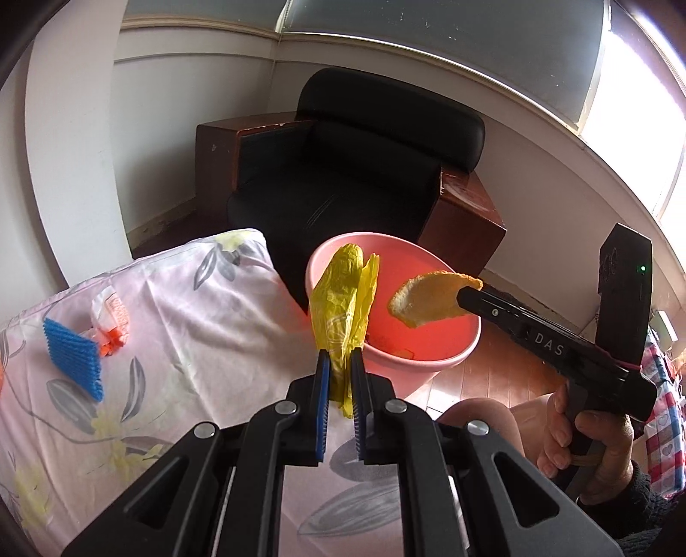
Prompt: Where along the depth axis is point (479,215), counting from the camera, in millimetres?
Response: 503

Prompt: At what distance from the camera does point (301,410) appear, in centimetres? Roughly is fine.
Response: 8

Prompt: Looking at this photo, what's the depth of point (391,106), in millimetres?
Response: 850

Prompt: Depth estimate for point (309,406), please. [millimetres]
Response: 82

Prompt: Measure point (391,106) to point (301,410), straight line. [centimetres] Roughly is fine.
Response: 111

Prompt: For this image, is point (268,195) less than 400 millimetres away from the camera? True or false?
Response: false

